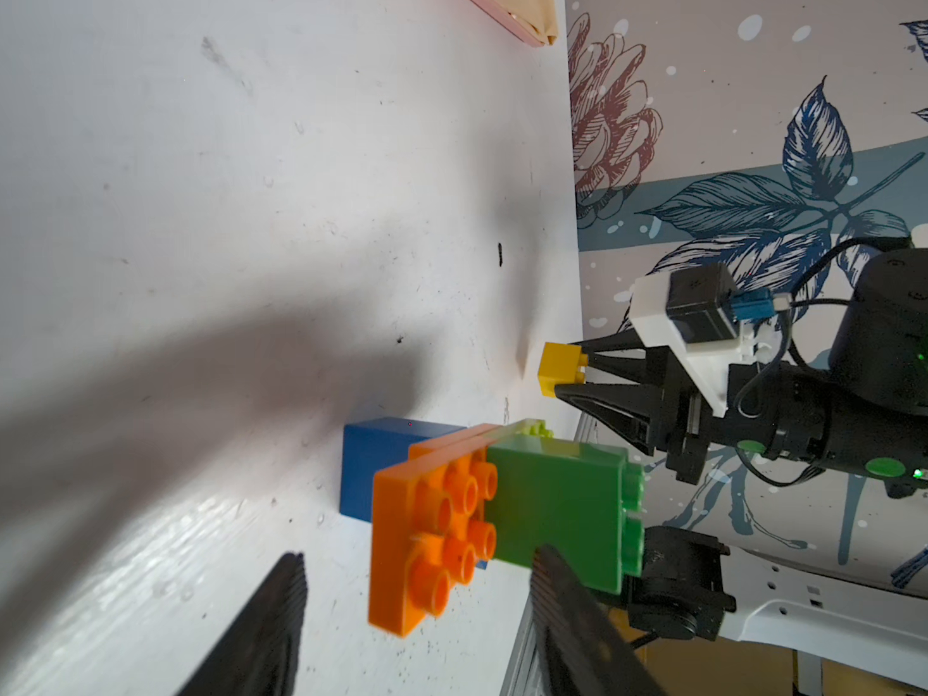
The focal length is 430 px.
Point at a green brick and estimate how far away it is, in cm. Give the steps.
Position in the image: (566, 484)
Edge pixels: (488, 502), (640, 523)
Size in pixels = √((640 - 488)² + (523 - 502)²) = 153 px
Real size ≈ 4.3 cm
Depth = focal length · real size / size in pixels = 430 · 4.3 / 153 = 12.1 cm
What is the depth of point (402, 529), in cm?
9.2
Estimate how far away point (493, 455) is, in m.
0.129
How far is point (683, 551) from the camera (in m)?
0.423
